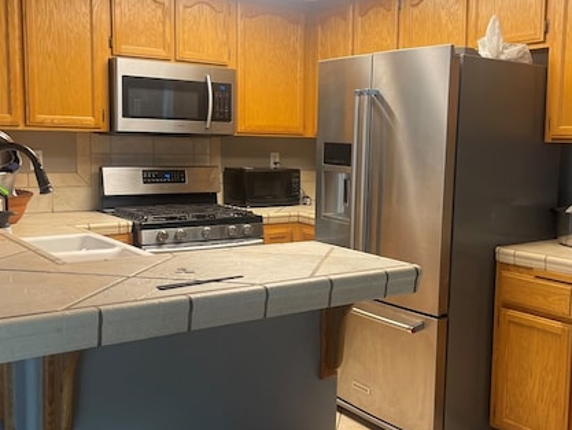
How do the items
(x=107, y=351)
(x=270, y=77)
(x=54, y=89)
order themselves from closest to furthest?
(x=107, y=351) < (x=54, y=89) < (x=270, y=77)

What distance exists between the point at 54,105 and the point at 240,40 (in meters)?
1.17

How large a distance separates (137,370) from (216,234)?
93.1 inches

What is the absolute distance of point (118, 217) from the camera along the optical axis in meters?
3.63

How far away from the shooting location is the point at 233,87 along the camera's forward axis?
3.98 m

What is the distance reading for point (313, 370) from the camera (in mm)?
1573

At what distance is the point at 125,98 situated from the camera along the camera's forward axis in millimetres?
3656

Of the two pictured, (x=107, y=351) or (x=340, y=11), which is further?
(x=340, y=11)

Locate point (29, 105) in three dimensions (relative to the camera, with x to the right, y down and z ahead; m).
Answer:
(-1.30, -0.56, 3.49)

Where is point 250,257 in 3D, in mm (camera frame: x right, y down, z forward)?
(-80, 96, 1508)

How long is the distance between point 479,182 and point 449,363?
801 mm

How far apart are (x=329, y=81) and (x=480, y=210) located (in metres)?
1.01

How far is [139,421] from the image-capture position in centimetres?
132

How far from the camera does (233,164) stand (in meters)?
4.47

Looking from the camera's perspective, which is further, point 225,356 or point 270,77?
point 270,77

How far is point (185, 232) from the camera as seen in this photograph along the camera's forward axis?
3.58 m

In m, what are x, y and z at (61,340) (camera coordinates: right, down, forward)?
(-0.34, 0.19, 1.02)

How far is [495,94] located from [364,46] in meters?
1.25

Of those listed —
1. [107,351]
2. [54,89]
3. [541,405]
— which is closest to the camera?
[107,351]

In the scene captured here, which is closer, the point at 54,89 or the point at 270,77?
the point at 54,89

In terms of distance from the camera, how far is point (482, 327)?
293 centimetres

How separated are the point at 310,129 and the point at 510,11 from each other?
162 centimetres

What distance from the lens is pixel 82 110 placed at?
362 cm
